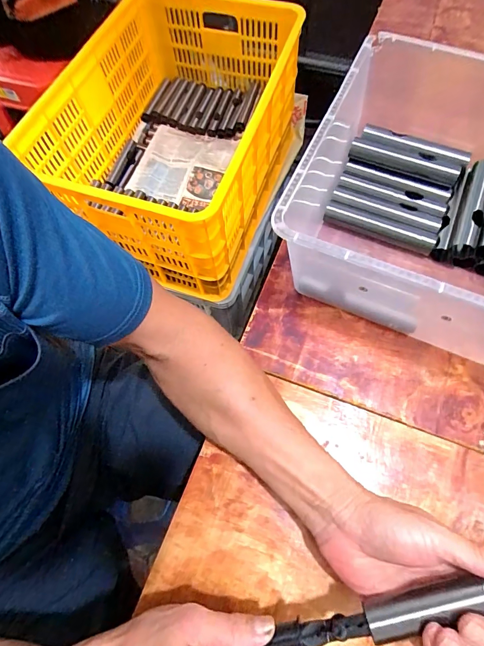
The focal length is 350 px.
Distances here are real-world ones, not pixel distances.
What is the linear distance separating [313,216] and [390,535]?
0.353 meters

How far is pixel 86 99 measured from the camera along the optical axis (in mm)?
746

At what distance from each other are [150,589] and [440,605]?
0.240 m

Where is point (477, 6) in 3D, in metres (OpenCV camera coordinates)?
(0.431, -0.579, 0.622)

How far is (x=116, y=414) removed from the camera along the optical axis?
0.460 meters

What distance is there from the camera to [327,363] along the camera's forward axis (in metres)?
0.403

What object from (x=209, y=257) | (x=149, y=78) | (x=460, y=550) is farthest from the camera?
(x=149, y=78)

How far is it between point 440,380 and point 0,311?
41.8 cm

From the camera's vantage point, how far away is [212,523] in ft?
1.147

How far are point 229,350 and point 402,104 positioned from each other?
0.448 metres

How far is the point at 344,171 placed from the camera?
0.473m

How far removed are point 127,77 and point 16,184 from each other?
2.699 feet

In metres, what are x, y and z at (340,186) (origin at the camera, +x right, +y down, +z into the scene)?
(0.134, -0.185, 0.470)

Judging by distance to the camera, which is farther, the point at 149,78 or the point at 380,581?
the point at 149,78

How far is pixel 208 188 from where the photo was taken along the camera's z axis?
0.839m

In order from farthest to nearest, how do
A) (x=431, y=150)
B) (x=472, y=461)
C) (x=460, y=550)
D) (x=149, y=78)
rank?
(x=149, y=78), (x=431, y=150), (x=472, y=461), (x=460, y=550)

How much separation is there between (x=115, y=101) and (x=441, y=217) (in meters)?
0.794

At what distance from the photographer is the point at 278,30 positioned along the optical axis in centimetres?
75.8

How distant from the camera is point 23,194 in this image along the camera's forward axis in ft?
0.773

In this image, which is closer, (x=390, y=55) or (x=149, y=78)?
(x=390, y=55)

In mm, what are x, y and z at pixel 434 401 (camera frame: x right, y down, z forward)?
(209, 84, 381)

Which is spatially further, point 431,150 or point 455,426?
point 431,150

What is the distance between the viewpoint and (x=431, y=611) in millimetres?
253
